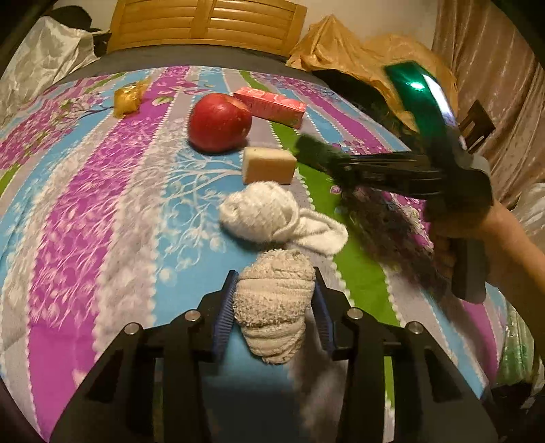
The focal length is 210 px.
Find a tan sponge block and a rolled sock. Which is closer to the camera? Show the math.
Tan sponge block: at (268, 165), depth ~ 19.0 cm
Rolled sock: at (274, 306), depth ~ 9.0 cm
Compare the depths: 9.0 < 19.0
Answer: rolled sock
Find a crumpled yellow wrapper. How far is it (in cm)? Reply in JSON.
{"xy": [127, 99], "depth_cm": 22.4}
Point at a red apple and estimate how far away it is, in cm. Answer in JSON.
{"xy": [219, 123], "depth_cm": 19.7}
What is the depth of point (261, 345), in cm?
9.3
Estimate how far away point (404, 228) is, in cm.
22.3
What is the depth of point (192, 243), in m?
0.14
